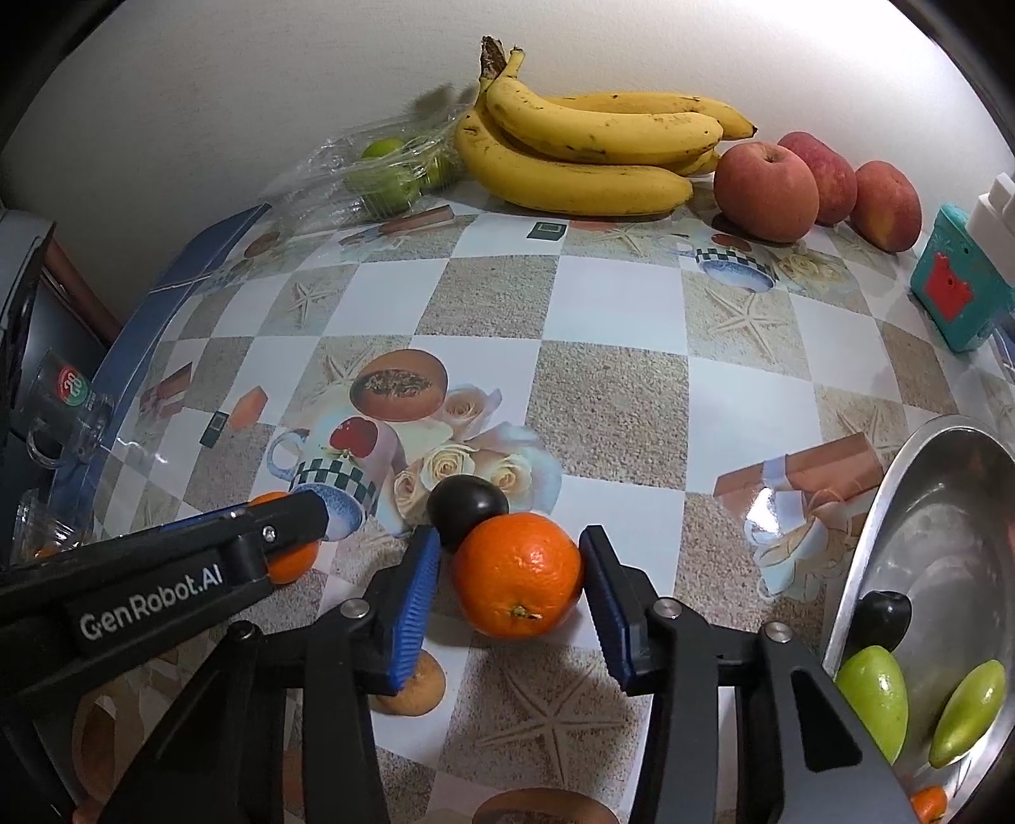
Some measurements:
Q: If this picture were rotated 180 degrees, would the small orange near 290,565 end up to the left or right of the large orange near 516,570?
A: right
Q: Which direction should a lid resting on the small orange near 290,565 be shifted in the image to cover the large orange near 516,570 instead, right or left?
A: right
